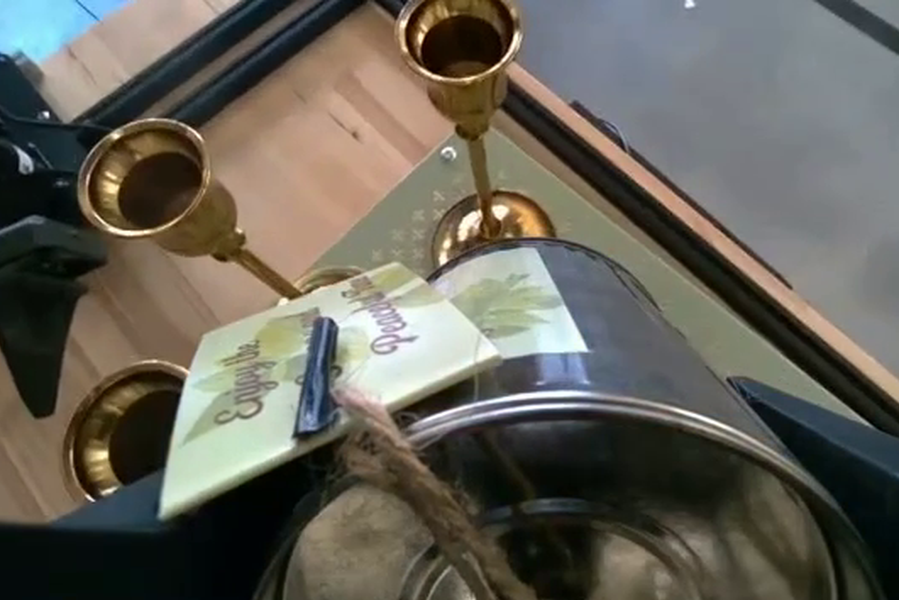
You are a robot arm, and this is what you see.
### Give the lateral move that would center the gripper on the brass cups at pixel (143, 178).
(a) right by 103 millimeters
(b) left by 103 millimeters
b

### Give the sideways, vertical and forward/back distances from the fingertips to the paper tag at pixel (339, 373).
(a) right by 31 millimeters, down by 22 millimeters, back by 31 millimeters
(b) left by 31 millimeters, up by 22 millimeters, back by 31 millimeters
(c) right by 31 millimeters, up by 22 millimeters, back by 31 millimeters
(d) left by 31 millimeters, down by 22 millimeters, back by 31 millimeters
b

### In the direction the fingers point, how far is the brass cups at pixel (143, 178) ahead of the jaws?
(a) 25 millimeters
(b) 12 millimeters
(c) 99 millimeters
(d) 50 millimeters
d

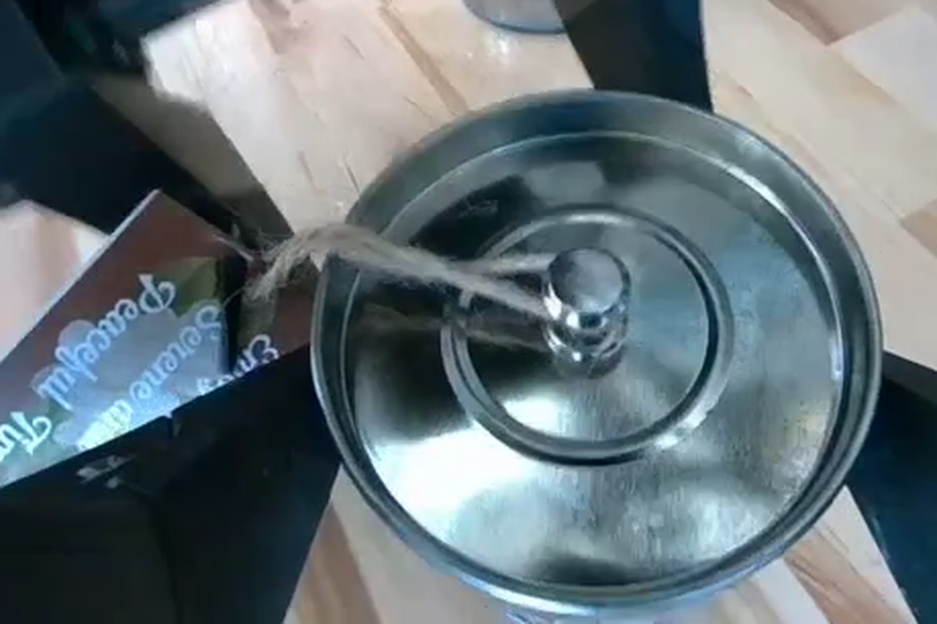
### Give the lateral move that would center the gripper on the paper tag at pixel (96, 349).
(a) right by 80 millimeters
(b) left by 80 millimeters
b

